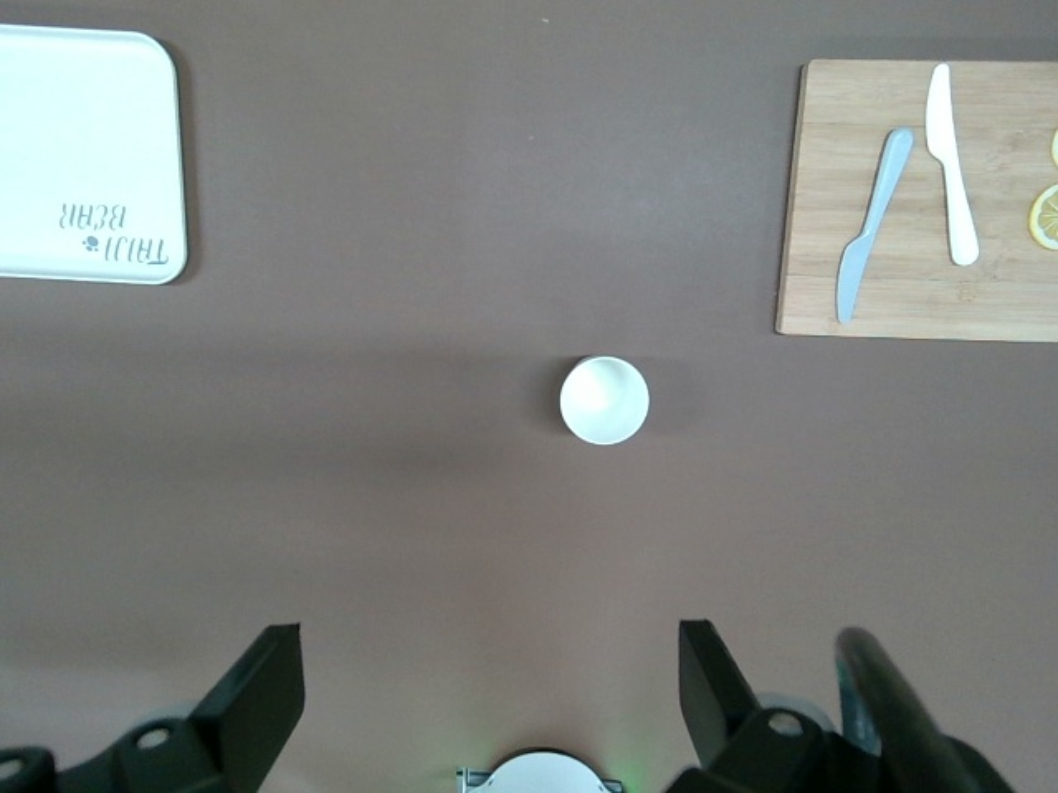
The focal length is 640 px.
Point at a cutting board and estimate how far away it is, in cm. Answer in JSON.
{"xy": [916, 199], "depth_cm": 57.7}
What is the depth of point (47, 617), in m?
0.69
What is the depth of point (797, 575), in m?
0.67
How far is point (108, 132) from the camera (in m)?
0.58
